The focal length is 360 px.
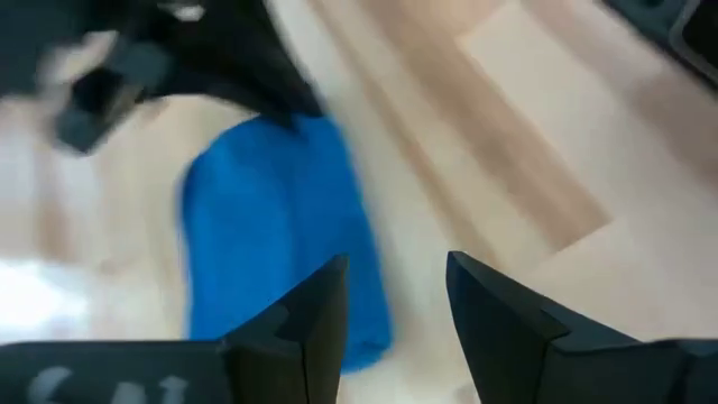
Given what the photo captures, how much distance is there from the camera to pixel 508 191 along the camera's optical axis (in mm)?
150

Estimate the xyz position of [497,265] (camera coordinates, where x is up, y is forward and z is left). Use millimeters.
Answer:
(-24, 145, -54)

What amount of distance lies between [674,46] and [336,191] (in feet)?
0.482

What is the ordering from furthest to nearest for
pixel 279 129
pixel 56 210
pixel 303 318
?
pixel 56 210
pixel 279 129
pixel 303 318

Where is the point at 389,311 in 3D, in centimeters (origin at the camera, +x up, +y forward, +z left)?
(-4.6, 15.8, -1.2)

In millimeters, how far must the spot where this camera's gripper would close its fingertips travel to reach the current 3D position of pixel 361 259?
58

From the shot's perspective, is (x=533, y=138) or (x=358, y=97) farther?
(x=358, y=97)

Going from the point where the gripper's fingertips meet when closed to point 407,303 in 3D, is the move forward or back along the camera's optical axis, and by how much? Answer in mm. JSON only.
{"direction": "forward", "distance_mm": 46}

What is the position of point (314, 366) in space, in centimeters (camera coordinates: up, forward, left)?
(-2.8, 6.4, 0.8)

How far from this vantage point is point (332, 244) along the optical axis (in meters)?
0.172

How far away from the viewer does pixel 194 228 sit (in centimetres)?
21.2

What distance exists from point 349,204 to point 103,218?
8.07 inches

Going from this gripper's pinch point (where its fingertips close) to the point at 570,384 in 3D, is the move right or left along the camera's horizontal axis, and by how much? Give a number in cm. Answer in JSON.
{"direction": "right", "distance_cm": 2.0}

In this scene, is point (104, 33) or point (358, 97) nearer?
point (104, 33)

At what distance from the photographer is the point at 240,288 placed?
7.52 inches

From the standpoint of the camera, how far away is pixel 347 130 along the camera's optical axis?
0.191 m

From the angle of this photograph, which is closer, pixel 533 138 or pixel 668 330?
pixel 668 330

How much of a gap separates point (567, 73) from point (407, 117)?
0.070 m

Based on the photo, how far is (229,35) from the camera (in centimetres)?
15.5

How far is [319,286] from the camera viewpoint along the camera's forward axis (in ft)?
0.266

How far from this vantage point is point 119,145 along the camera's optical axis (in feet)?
0.920

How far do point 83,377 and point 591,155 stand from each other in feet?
0.529

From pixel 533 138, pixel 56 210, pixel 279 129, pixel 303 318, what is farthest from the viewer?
pixel 56 210

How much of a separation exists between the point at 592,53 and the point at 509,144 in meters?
0.050

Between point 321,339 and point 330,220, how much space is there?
109 millimetres

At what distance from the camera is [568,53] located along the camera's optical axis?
0.154 metres

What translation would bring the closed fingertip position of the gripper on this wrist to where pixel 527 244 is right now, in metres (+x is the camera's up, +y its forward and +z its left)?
(0.004, 0.032, -0.055)
